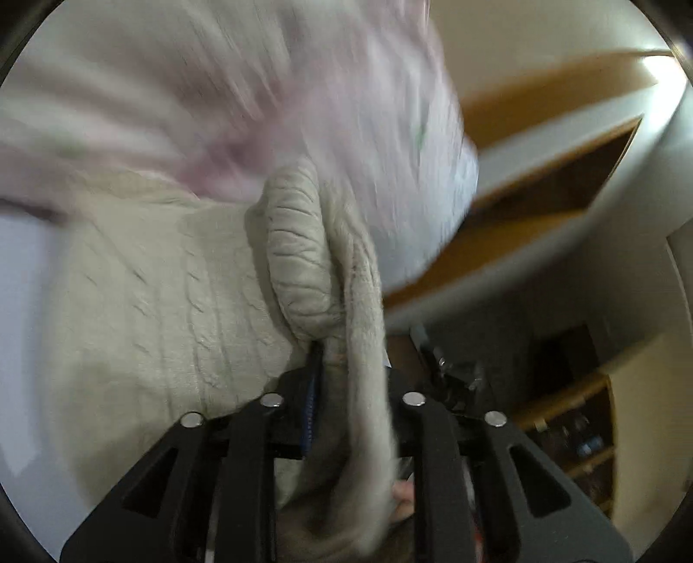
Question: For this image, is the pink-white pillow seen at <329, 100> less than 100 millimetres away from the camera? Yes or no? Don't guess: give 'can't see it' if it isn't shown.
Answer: No

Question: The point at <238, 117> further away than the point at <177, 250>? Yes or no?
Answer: Yes

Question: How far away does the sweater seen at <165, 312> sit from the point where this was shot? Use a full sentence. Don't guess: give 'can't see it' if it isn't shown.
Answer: Measured from the camera, the sweater seen at <165, 312> is 106 millimetres away.

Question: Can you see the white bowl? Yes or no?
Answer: No

